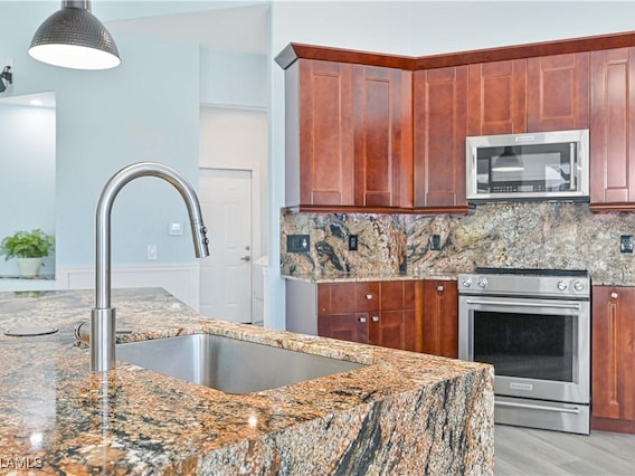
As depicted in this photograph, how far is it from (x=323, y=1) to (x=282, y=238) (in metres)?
1.86

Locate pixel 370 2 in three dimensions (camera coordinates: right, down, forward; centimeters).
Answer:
(42, -187, 451)

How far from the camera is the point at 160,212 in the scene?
5175 mm

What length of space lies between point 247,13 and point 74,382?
13.5ft

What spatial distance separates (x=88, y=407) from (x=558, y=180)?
11.7ft

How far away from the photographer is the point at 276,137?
14.2 ft

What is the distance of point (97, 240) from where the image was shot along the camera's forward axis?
104cm

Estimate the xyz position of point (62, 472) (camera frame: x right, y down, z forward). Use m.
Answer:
(-0.28, 0.25, 0.62)

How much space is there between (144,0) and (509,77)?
2957 mm

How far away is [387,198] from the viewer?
13.6 feet

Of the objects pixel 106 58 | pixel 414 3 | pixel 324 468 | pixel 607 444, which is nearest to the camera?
pixel 324 468

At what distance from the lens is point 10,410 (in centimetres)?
84

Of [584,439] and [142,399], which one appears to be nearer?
[142,399]

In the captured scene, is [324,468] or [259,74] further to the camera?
[259,74]

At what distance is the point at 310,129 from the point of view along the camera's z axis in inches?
157

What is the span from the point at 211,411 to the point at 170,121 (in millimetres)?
4709

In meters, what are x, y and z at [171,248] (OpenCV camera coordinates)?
(-1.33, 0.10, 5.21)

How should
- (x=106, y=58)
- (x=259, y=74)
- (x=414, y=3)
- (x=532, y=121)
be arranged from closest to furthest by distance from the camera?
(x=106, y=58) → (x=532, y=121) → (x=414, y=3) → (x=259, y=74)

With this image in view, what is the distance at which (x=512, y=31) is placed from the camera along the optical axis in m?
4.36

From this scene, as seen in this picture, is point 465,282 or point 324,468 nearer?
point 324,468

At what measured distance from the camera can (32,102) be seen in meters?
5.08

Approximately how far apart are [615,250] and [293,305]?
224 cm

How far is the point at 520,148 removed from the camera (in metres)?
3.85
